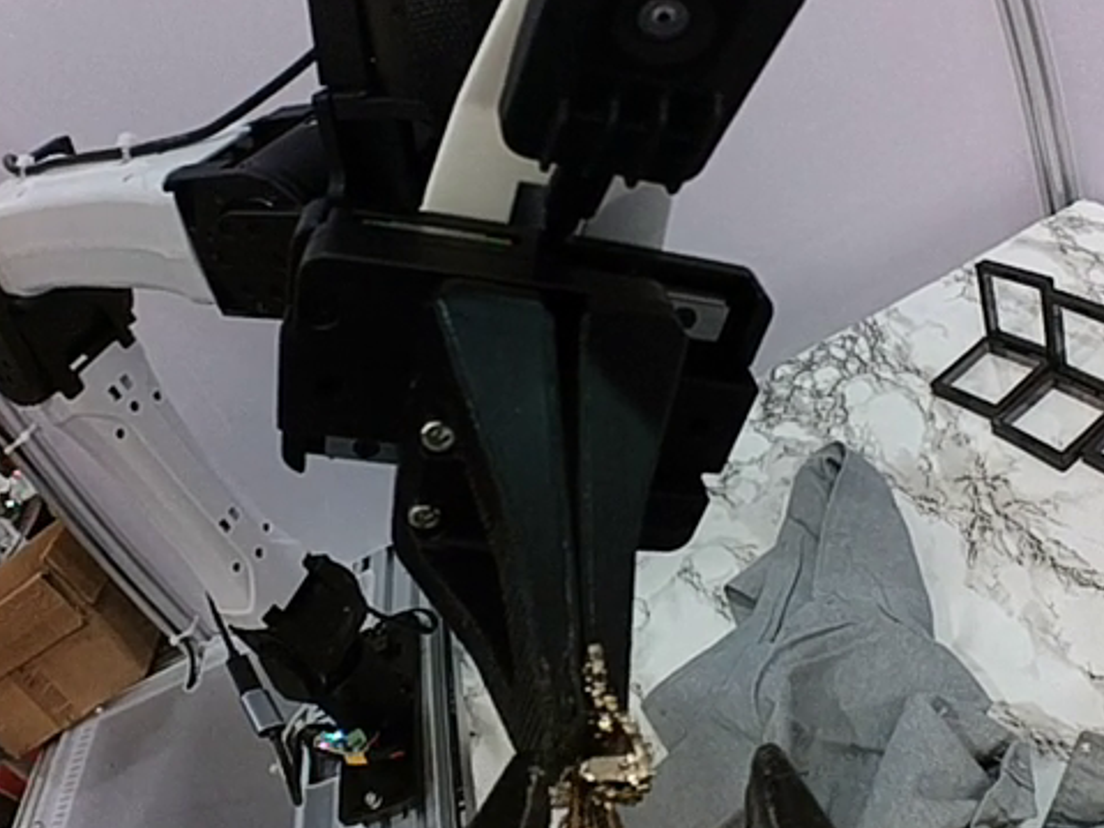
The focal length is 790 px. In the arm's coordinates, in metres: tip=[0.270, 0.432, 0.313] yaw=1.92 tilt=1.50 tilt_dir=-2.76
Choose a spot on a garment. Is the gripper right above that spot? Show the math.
Garment: at (830, 672)
Where the gripper would land: (646, 780)
Error right in the picture ~ -0.001 m
Error up in the picture ~ 0.194 m
Picture right, in the arm's axes = (cos(yaw), sin(yaw)) = (cos(1.92), sin(1.92)) = (-0.342, 0.940)
Picture up, in the arm's axes = (-sin(yaw), cos(yaw)) = (-0.940, -0.342)
Move = error right * picture right + error up * picture up = -0.001 * (-0.342, 0.940) + 0.194 * (-0.940, -0.342) = (-0.182, -0.067) m
New position = tip + move = (0.270, 0.432) + (-0.182, -0.067) = (0.088, 0.365) m
Distance to move = sqrt((-0.182)**2 + (-0.067)**2) = 0.194 m
Lined up (within 0.02 m)? 0.194 >= 0.02, so no
